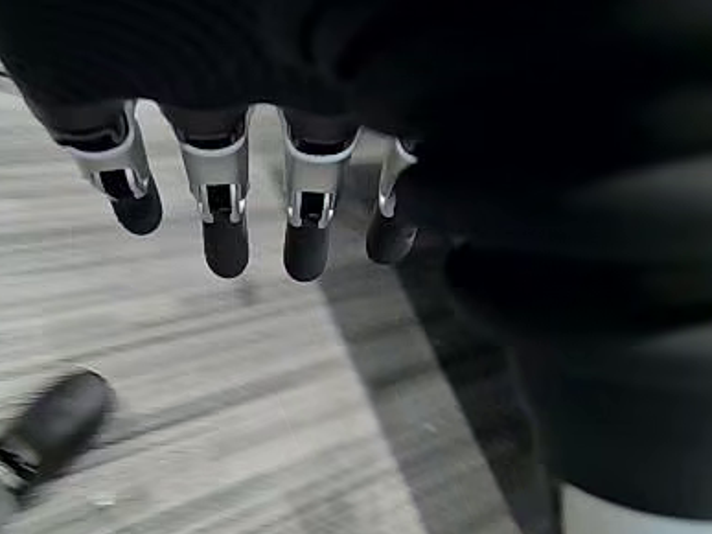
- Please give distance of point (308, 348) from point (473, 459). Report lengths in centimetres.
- About 28.1 cm.
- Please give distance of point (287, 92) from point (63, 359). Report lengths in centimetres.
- About 59.1 cm.
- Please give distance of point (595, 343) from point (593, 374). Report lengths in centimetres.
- About 0.6 cm.
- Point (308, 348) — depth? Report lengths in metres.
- About 0.739 m.
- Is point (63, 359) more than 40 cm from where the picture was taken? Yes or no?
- Yes.
